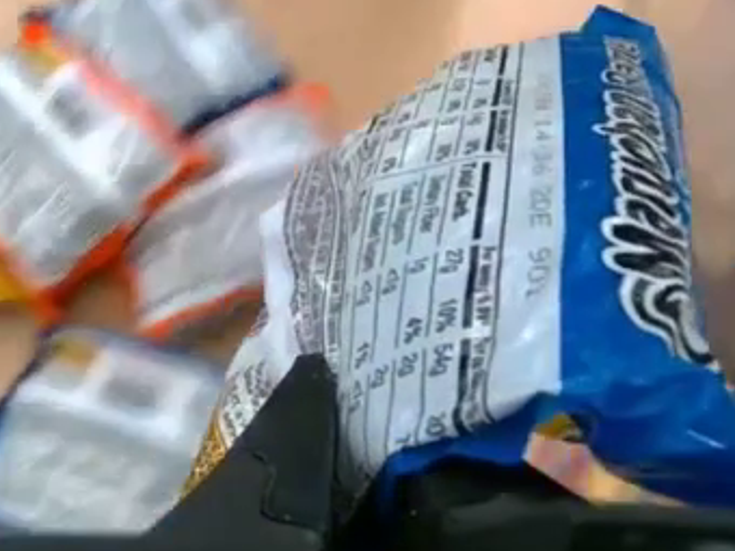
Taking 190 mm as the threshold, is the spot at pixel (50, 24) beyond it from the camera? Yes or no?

Yes.

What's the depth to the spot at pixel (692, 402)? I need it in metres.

0.078 m.

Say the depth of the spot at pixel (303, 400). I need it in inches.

3.5 in.

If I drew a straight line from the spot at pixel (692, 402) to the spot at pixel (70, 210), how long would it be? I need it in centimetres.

30.2 cm.

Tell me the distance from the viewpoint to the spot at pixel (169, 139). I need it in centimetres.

34.8 cm.

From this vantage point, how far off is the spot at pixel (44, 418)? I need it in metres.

0.306 m.

